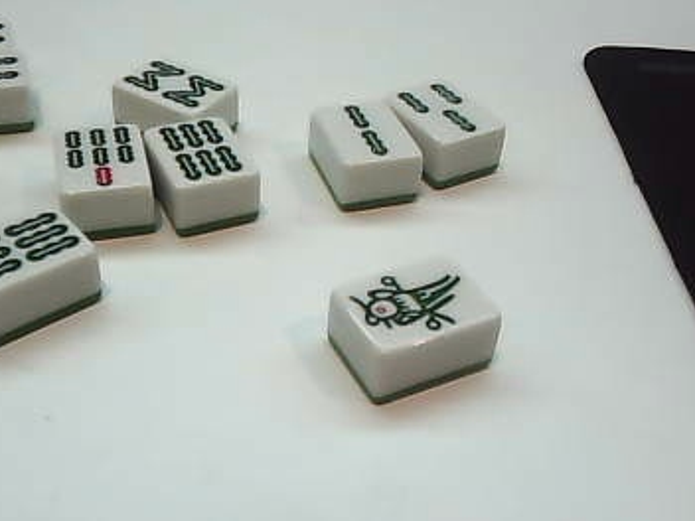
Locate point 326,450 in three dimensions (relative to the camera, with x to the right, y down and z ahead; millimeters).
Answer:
(-6, 54, 255)

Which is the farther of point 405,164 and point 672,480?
point 405,164

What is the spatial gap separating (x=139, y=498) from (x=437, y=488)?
3.17 inches

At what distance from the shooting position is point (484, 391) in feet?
0.909

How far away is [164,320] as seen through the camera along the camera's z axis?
28.9cm

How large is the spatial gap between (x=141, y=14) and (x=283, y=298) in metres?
0.233

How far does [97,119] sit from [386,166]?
0.134 meters

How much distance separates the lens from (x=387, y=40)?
458 mm

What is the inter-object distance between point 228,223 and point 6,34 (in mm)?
151

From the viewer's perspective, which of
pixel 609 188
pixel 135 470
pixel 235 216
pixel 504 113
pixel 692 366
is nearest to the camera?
pixel 135 470

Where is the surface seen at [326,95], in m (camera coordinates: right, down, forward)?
(-0.010, -0.076, 0.411)

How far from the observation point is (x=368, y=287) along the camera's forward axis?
27.6cm

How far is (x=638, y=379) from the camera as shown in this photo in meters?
0.286

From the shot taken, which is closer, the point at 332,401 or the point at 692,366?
the point at 332,401

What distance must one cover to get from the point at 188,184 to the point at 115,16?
0.191m

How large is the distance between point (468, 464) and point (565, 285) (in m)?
0.090

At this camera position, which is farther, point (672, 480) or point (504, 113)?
point (504, 113)

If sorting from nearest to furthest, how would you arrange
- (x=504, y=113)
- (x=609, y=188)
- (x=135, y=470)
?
(x=135, y=470) → (x=609, y=188) → (x=504, y=113)

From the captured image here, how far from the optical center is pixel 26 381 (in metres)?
0.265

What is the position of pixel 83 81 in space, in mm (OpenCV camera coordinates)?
(-122, -83, 406)

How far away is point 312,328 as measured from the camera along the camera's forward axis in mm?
292

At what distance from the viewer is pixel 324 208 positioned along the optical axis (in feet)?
1.125

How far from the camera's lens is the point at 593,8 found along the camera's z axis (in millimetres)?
503
